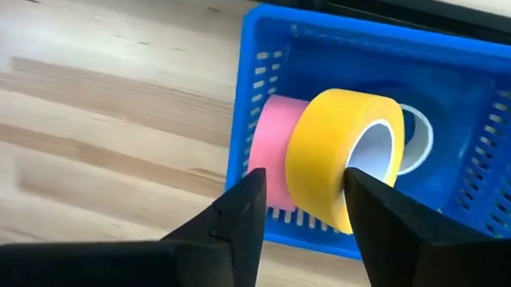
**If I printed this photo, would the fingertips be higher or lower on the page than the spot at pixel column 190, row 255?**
higher

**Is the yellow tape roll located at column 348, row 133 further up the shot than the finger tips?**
yes

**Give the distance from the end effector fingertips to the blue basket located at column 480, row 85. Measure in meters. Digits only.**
0.125

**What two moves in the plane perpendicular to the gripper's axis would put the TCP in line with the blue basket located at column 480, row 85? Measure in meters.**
right by 0.104, up by 0.023

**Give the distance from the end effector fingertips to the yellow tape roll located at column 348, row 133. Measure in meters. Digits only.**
0.023

